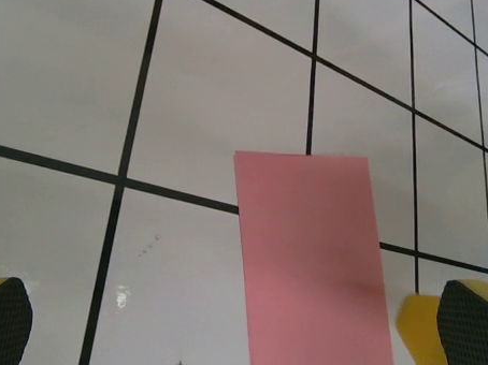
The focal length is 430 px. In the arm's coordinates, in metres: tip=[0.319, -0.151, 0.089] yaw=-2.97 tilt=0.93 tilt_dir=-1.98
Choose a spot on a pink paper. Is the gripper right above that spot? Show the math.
Pink paper: pixel (319, 332)
Where the gripper would land: (104, 285)
Error right in the picture ~ 0.111 m
Error up in the picture ~ -0.025 m
Picture right, in the arm's axes = (cos(yaw), sin(yaw)) = (cos(-2.97), sin(-2.97)) = (-0.985, -0.171)
Picture up, in the arm's axes = (-sin(yaw), cos(yaw)) = (0.171, -0.985)
Move = error right * picture right + error up * picture up = 0.111 * (-0.985, -0.171) + (-0.025) * (0.171, -0.985) = (-0.114, 0.006) m
New position = tip + move = (0.319, -0.151) + (-0.114, 0.006) = (0.205, -0.145) m
Length of the move = sqrt((-0.114)**2 + 0.006**2) = 0.114 m
Lined up (within 0.02 m)? 0.114 >= 0.02, so no
